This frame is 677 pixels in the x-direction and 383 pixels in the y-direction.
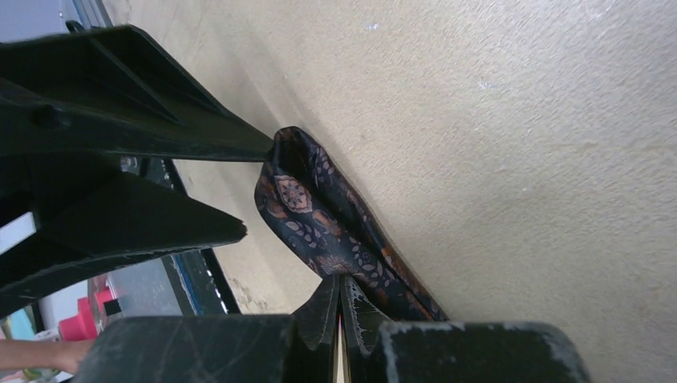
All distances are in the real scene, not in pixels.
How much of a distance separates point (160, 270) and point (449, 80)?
0.412 meters

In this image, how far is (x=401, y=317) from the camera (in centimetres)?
13.9

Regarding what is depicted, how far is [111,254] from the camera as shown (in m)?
0.157

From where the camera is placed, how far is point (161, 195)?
0.191 m

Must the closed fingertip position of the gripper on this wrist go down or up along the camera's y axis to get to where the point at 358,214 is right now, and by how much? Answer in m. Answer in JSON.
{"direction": "up", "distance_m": 0.028}

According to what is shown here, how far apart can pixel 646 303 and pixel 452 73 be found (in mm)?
87

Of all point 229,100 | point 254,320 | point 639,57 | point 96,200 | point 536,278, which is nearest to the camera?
point 254,320

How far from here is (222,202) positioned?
273 millimetres

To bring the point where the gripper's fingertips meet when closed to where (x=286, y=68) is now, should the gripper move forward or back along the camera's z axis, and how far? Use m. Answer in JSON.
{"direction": "forward", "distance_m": 0.036}

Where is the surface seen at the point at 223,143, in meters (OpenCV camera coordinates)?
(-0.050, -0.022, 0.143)

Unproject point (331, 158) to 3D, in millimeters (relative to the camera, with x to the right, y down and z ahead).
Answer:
(-6, -18, 170)

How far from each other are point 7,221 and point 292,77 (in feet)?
0.471

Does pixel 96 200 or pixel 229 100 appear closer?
pixel 96 200

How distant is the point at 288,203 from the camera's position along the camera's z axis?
0.511 feet

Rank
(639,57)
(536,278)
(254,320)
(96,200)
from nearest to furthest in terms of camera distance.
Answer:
(254,320)
(639,57)
(536,278)
(96,200)

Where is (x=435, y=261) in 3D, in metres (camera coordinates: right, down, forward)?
(0.036, 0.026, 0.137)

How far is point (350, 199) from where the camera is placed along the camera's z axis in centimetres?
15.7

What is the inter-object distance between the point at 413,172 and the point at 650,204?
0.072 metres

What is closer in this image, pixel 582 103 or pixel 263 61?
pixel 582 103

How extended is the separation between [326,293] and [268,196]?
0.063 meters

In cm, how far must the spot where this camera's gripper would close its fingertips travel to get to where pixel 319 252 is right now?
1.5

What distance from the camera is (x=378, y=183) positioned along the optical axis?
0.151m

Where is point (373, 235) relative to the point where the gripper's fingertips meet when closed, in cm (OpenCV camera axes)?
(1.5, -1.9, 0.3)

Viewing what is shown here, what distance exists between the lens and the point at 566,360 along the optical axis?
3.1 cm

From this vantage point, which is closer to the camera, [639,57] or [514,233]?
[639,57]

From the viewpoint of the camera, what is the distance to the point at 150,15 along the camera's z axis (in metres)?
0.309
